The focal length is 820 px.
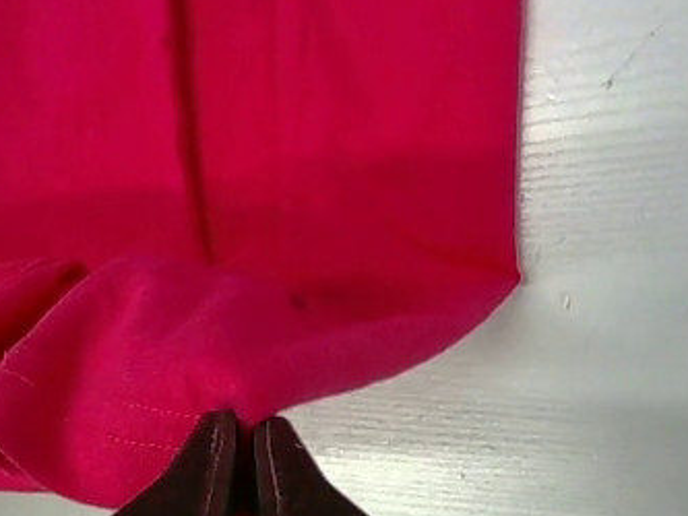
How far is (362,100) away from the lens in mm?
276

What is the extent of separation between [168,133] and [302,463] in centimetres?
20.7

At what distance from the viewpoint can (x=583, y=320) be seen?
0.260 metres

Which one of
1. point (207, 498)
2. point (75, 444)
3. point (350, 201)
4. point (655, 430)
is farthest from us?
point (350, 201)

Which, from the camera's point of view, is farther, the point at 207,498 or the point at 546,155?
the point at 546,155

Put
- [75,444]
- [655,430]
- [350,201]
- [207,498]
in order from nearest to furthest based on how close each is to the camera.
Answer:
[207,498]
[75,444]
[655,430]
[350,201]

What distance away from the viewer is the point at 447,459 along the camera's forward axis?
274 millimetres

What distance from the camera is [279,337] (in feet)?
0.532

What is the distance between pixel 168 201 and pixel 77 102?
0.057 meters

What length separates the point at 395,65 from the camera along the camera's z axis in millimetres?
272

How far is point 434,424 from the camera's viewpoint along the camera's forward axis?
0.275 meters

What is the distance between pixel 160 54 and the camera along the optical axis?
0.298m

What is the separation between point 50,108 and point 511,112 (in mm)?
176

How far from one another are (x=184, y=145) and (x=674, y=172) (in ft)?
0.529

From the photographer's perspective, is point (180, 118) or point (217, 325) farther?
point (180, 118)

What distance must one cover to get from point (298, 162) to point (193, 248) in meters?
0.052

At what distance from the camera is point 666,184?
0.827ft

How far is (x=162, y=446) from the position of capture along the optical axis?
154 millimetres

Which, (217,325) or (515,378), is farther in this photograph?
(515,378)

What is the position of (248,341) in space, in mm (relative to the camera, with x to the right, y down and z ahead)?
(-19, 16, 158)

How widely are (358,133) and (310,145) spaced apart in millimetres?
17

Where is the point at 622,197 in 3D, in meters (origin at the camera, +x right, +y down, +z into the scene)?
(0.082, -0.018, 0.256)

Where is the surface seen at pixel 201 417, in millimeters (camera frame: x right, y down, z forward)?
(-25, 28, 140)
